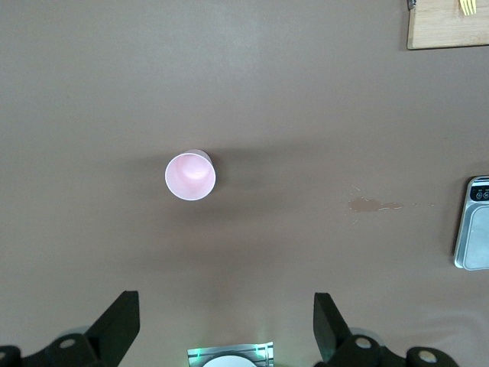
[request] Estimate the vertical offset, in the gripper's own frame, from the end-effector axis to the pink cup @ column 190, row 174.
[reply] It's 2.0 in up.
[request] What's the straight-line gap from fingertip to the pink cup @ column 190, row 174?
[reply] My estimate: 15.3 in.
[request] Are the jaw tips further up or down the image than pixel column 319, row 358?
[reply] In the image, the jaw tips appear further up.
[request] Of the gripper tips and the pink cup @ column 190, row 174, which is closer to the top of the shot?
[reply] The pink cup @ column 190, row 174 is nearer the top of the shot than the gripper tips.
